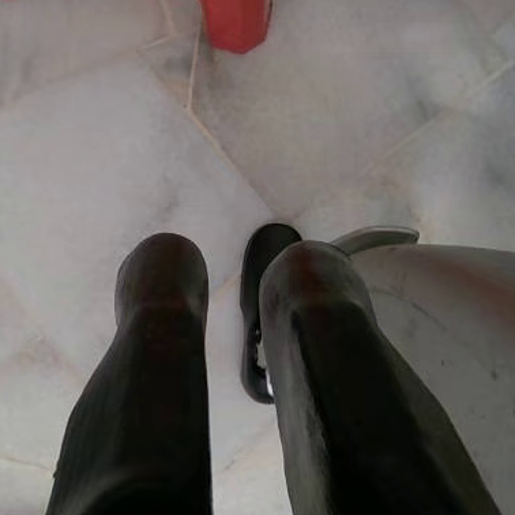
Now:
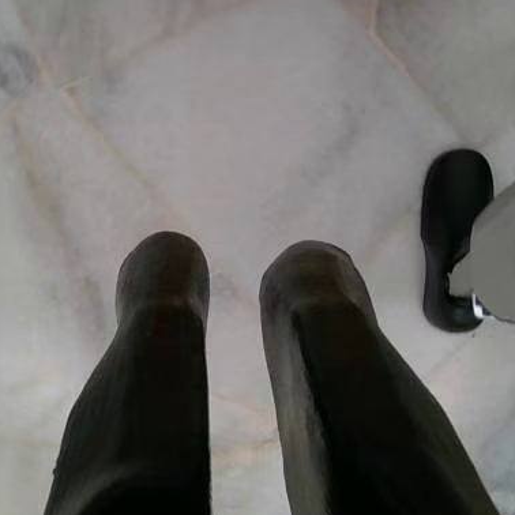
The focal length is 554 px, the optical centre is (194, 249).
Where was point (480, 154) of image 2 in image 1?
[293, 228]
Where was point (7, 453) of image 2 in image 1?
out of view
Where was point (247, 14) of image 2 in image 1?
[72, 89]
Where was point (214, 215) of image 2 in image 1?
[37, 281]
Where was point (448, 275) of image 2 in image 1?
[257, 346]
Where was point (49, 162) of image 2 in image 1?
out of view
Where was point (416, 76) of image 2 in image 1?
[230, 154]
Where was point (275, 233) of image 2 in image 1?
[97, 300]
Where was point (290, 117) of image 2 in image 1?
[112, 188]
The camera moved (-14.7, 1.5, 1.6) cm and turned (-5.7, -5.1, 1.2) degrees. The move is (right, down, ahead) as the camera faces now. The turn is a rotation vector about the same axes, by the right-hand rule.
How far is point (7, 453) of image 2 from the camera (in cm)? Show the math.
Same point in image 1: out of view, so can't triangulate
Depth by eye ≈ 71.6 cm
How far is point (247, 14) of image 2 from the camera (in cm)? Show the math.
Same point in image 1: (72, 89)
Lens distortion: small
With the camera's turn undone = (72, 89) rotated by (5.7, 5.1, -1.2) degrees = (116, 33)
Parallax in x = 116 − 247 = -131 px
Pixels from centre = 116 − 194 = -78 px
Depth = (focal length × move right − pixels from centre × move ahead) ÷ parallax = (554 × (-14.7) − (-78) × 1.6) ÷ (-131) = (-8143.8 − (-124.8)) ÷ (-131) = -8019 ÷ (-131) = 61.2 cm
